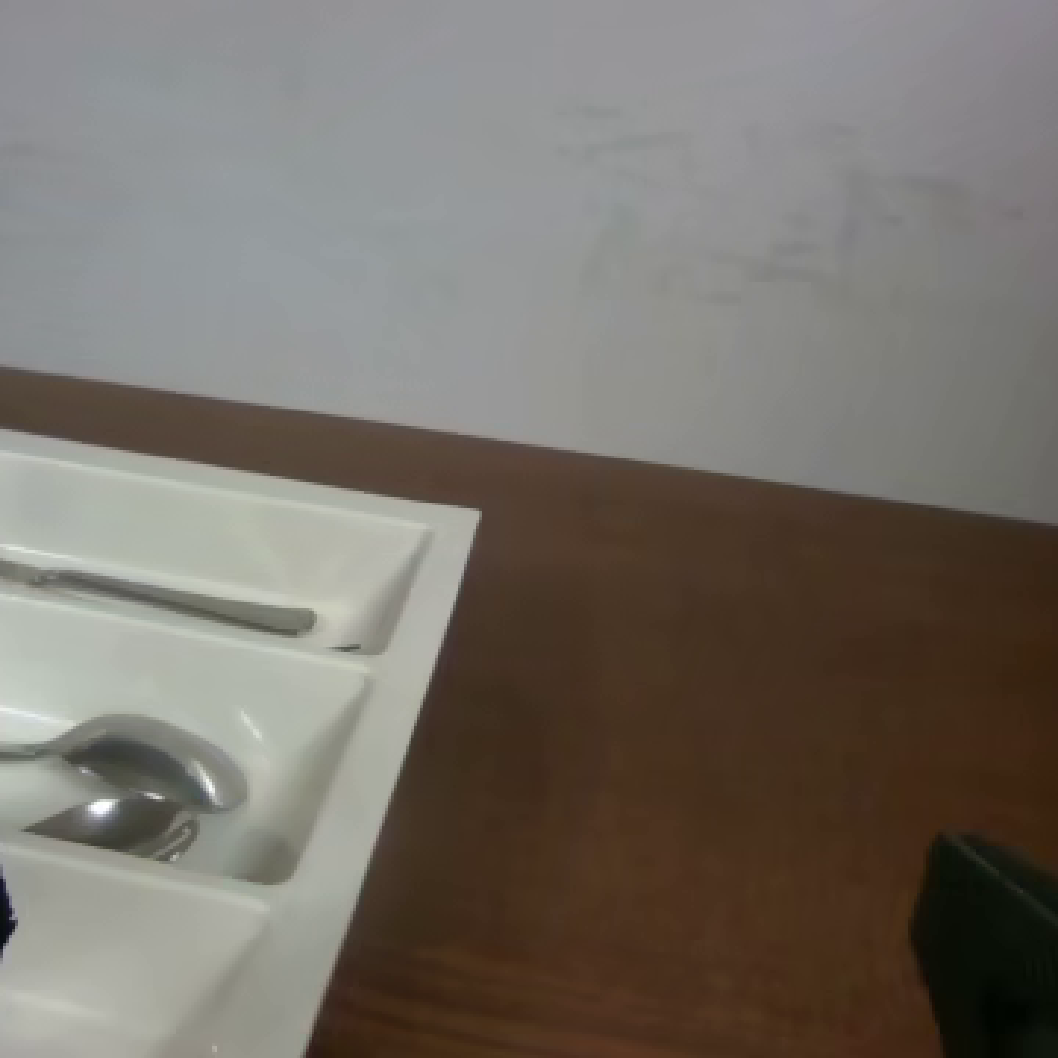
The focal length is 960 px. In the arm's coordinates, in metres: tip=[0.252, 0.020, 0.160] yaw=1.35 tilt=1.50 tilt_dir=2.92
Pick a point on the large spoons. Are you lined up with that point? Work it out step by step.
Large spoons: at (157, 756)
Going straight down, the gripper lands: below the image
Error right in the image ≈ -0.088 m
Error up in the image ≈ 0.185 m
Image right, in the arm's axes = (cos(yaw), sin(yaw)) = (cos(1.35), sin(1.35)) = (0.219, 0.976)
Image up, in the arm's axes = (-sin(yaw), cos(yaw)) = (-0.976, 0.219)
Move = error right × image right + error up × image up = -0.088 × (0.219, 0.976) + 0.185 × (-0.976, 0.219) = (-0.200, -0.045) m
New position = tip + move = (0.252, 0.020) + (-0.200, -0.045) = (0.052, -0.025) m
Distance to move = √((-0.200)² + (-0.045)²) = 0.205 m
Lined up (within 0.02 m)? 0.205 ≥ 0.02, so no
